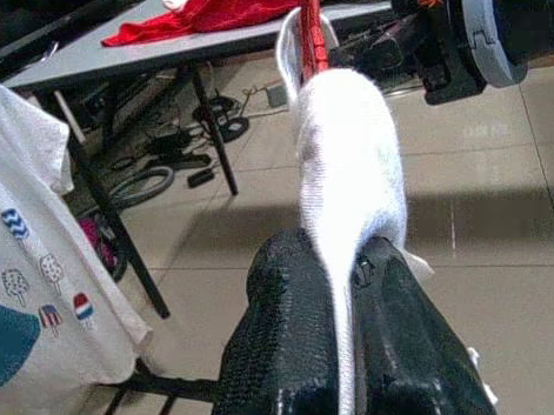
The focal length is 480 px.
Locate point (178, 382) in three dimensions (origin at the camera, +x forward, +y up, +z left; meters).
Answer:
(1.043, -0.385, 0.216)

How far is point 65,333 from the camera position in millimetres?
831

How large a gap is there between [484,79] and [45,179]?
0.69 metres

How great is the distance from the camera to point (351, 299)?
0.07 metres

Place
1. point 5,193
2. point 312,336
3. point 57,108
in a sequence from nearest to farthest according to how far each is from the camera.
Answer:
point 312,336
point 5,193
point 57,108

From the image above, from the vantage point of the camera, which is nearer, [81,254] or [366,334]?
[366,334]

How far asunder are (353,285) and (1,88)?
748 millimetres

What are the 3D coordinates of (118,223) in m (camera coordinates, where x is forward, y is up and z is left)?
(1.093, -0.038, 0.359)

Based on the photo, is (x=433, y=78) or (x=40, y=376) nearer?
(x=433, y=78)

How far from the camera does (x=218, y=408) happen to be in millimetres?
62

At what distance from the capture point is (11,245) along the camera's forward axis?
748 mm

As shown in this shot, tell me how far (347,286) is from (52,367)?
0.91 meters

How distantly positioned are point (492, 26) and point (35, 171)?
699 millimetres

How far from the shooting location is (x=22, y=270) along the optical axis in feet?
2.52

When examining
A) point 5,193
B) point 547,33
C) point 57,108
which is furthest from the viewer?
point 57,108

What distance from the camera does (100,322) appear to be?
0.86m

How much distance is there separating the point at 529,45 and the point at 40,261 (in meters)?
0.76

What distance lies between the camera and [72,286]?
0.82m

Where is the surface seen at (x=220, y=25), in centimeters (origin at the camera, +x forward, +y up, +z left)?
(80.8, 30.5, 9.4)

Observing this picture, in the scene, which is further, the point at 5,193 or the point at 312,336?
the point at 5,193

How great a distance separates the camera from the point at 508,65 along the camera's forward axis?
22.0cm

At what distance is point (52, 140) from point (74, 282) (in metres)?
0.25

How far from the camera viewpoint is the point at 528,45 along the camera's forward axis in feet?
0.70
